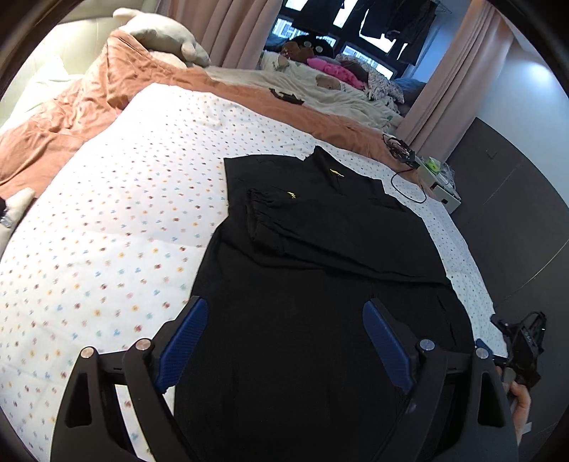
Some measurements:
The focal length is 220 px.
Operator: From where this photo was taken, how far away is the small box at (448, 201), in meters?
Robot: That's 1.353 meters.
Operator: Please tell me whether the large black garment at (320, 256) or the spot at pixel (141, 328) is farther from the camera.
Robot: The large black garment at (320, 256).
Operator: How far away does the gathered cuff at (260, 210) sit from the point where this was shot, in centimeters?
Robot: Somewhere near 33.1 centimeters.
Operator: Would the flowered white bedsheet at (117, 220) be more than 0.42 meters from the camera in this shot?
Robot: No
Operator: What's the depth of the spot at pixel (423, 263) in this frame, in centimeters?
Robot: Close to 42.1 centimeters.
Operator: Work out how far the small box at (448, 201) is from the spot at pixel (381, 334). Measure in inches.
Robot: Roughly 72.3 inches.
